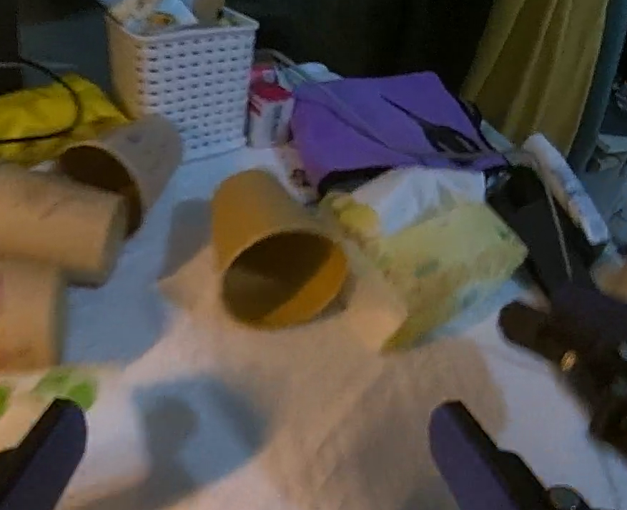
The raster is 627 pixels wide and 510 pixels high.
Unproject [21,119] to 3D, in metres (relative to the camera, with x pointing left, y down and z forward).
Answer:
(0.201, -0.101, 0.249)

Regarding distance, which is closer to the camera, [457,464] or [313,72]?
[457,464]

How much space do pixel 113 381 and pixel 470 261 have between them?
0.202m

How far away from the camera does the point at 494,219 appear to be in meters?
0.278

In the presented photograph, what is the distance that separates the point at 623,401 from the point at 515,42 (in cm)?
89.9

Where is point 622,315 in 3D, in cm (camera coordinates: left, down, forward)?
(-14.9, 2.5, 17.0)

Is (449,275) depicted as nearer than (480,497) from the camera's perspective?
No

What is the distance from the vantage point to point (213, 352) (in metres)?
0.228

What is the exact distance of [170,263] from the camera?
0.878 feet

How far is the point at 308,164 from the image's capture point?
0.347 m

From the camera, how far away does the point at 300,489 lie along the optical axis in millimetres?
184

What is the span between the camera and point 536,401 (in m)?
0.249

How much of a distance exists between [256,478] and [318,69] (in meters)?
0.512

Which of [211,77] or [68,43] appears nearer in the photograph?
[211,77]

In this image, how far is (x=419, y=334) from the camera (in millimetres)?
249

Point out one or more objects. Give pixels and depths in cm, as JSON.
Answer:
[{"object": "brown cup", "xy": [279, 260], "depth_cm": 27.1}]

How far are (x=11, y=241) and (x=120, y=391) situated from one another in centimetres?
11.2

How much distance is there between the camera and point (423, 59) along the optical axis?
2.913 feet
